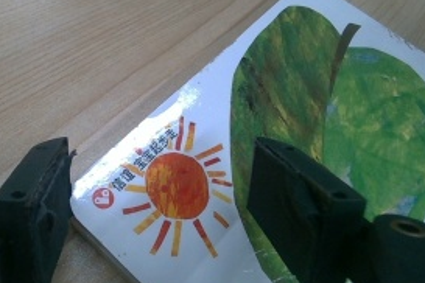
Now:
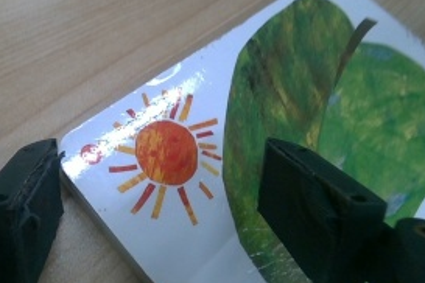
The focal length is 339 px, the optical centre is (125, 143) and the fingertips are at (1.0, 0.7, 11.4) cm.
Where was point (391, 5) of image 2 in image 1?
[382, 12]
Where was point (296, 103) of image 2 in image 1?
[296, 117]
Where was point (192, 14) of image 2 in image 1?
[183, 37]
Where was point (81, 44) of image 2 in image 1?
[76, 75]
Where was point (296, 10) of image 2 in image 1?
[282, 23]
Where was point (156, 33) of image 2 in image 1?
[149, 58]
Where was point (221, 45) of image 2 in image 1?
[216, 68]
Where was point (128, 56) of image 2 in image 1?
[122, 84]
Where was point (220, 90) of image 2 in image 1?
[220, 114]
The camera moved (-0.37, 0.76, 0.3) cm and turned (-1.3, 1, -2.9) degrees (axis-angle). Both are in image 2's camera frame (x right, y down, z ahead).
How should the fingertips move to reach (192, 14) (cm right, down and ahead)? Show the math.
Match in image 1: (183, 37)
Lens distortion: small
Without the rotation = (183, 37) rotated by (1.3, -1, 2.9) degrees = (183, 32)
Disparity in y = 32 - 14 = 18 px
Pixels from centre = 32 - 143 = -111 px
Depth = (focal length * move down - pixels from centre * move ahead) / disparity = (339 * 0.76 - (-111) * 0.3) / 18 = (257.64 - (-33.3)) / 18 = 290.94 / 18 = 16.2 cm
Right of the camera = (x - centre x) * depth / focal length = (192 - 125) * 16.2 / 339 = 3.2 cm
Down from the camera = (y - centre y) * depth / focal length = (14 - 143) * 16.2 / 339 = -6.2 cm
From the fingertips = (right, down, depth) - fingertips = (3.2, -6.2, 16.2) - (1.0, 0.7, 11.4) = (2.2, -6.9, 4.8) cm
Between the fingers? no
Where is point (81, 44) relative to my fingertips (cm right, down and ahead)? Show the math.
Match in image 1: (76, 75)
Lens distortion: small
Without the rotation = (76, 75) rotated by (1.3, -1, 2.9) degrees = (73, 64)
Disparity in y = 64 - 44 = 20 px
Pixels from centre = 64 - 143 = -79 px
Depth = (focal length * move down - pixels from centre * move ahead) / disparity = (339 * 0.76 - (-79) * 0.3) / 20 = (257.64 - (-23.7)) / 20 = 281.34 / 20 = 14.1 cm
Right of the camera = (x - centre x) * depth / focal length = (81 - 125) * 14.1 / 339 = -1.8 cm
Down from the camera = (y - centre y) * depth / focal length = (44 - 143) * 14.1 / 339 = -4.1 cm
From the fingertips = (right, down, depth) - fingertips = (-1.8, -4.1, 14.1) - (1.0, 0.7, 11.4) = (-2.8, -4.8, 2.7) cm
Between the fingers? no
